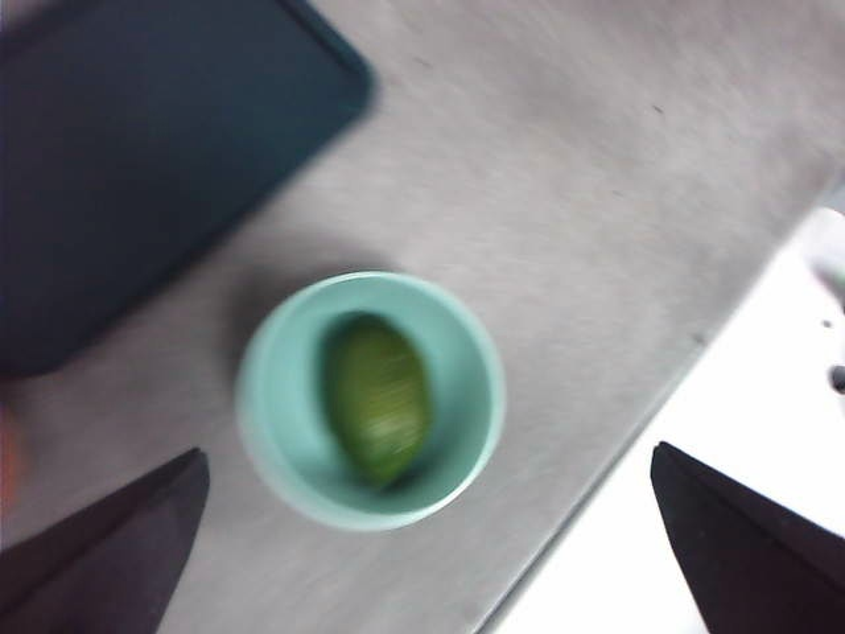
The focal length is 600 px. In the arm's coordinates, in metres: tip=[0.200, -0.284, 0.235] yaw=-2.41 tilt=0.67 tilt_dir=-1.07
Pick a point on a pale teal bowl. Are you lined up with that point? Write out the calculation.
Pale teal bowl: at (292, 439)
Where the gripper would land if lowered straight down: (368, 484)
Gap right in the image ≈ -0.038 m
Gap up in the image ≈ 0.022 m
Image right, in the arm's axes = (cos(yaw), sin(yaw)) = (cos(-2.41), sin(-2.41)) = (-0.744, -0.668)
Image up, in the arm's axes = (-sin(yaw), cos(yaw)) = (0.668, -0.744)
Move = gap right × image right + gap up × image up = -0.038 × (-0.744, -0.668) + 0.022 × (0.668, -0.744) = (0.043, 0.009) m
Target = tip + move = (0.200, -0.284) + (0.043, 0.009) = (0.243, -0.275) m
Distance to move = √(0.043² + 0.009²) = 0.044 m
Lined up (within 0.02 m)? 0.044 ≥ 0.02, so no
